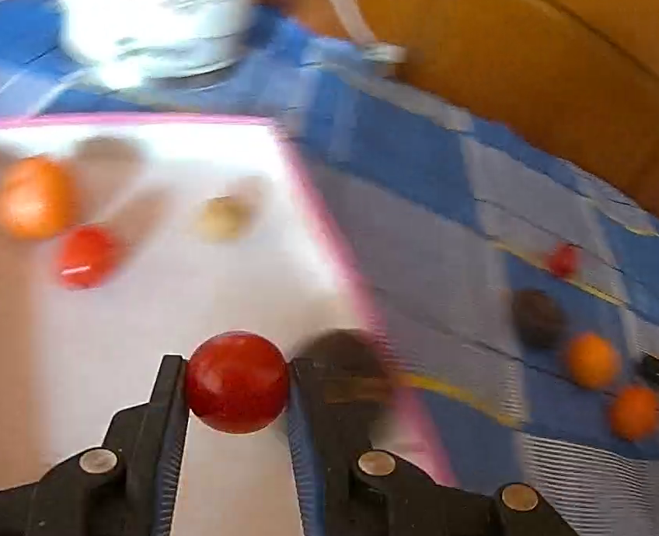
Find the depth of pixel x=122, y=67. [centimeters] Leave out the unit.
30.2
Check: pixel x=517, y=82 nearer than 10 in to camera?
no
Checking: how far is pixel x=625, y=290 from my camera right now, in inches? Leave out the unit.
16.4
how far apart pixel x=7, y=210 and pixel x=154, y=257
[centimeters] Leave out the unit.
7.6
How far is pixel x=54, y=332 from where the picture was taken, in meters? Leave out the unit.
0.178
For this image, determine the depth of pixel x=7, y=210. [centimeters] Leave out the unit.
17.8
